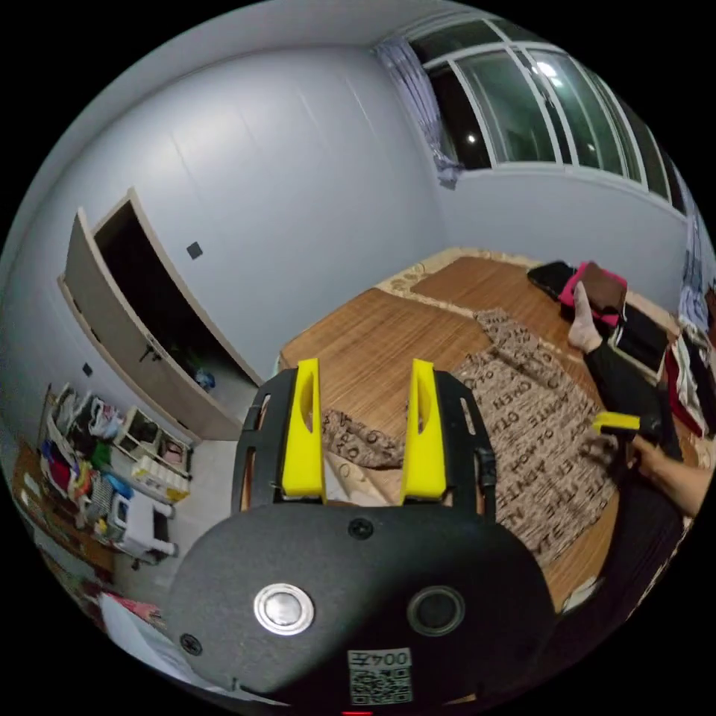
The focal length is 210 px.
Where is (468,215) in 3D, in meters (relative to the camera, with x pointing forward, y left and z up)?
(2.035, -1.333, 1.852)

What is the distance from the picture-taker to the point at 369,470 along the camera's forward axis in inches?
25.66

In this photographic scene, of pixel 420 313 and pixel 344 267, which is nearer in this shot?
pixel 420 313

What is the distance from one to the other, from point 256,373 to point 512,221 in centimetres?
329.3

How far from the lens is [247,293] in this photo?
1698mm

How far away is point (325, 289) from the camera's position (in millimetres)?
2055

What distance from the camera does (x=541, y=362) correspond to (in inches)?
26.04

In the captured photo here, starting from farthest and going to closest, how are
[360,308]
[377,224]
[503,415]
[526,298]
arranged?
[377,224], [360,308], [526,298], [503,415]

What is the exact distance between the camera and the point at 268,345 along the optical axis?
202.3cm

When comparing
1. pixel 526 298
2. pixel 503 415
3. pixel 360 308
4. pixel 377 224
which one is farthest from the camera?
pixel 377 224

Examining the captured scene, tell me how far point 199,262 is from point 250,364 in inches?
44.16

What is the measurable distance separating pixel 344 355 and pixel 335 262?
1.30 m

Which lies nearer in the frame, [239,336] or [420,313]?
[420,313]

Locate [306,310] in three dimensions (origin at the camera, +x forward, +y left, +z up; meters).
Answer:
(2.054, 0.563, 0.544)

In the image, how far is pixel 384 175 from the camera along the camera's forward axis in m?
1.75

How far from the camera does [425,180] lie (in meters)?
1.99

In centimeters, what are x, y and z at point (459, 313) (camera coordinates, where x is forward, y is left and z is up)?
(106.7, -53.9, 27.9)

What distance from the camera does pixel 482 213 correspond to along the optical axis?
1.88 metres

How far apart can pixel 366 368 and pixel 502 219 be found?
2.40 metres

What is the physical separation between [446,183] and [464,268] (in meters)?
1.65

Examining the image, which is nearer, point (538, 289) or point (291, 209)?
point (538, 289)

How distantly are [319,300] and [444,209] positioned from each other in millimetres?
2093

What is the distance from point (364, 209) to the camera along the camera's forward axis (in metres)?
1.85
